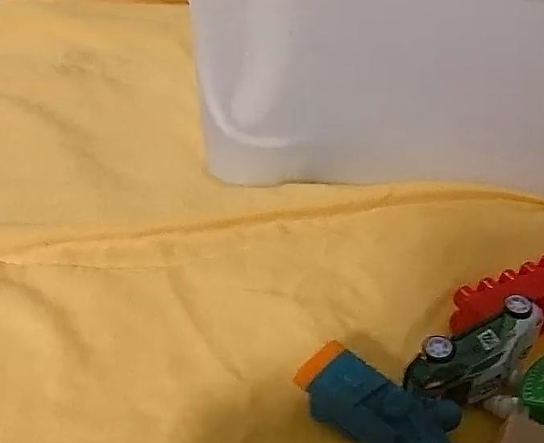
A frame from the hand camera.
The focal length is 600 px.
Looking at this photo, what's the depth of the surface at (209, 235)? 26.2 cm
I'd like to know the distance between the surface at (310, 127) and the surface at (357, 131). 2.1 cm
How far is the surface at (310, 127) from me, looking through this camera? 26.8 cm
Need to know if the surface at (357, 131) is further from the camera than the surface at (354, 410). yes
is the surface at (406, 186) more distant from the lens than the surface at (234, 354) yes
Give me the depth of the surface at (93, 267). 24.4 cm
